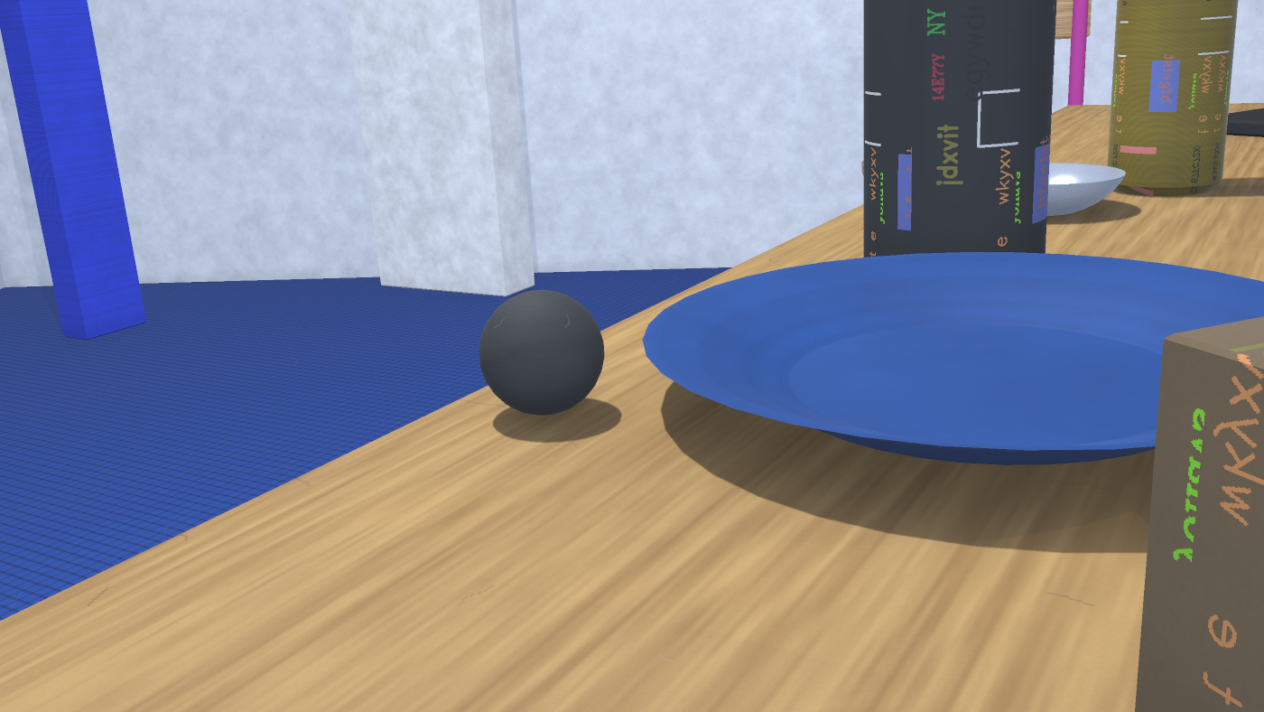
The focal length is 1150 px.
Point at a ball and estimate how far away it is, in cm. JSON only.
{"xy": [541, 352], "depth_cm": 34.6}
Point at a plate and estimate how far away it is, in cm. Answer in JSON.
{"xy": [951, 350], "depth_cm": 39.7}
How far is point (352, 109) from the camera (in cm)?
355.7
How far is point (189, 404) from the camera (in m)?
2.525
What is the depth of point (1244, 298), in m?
0.386
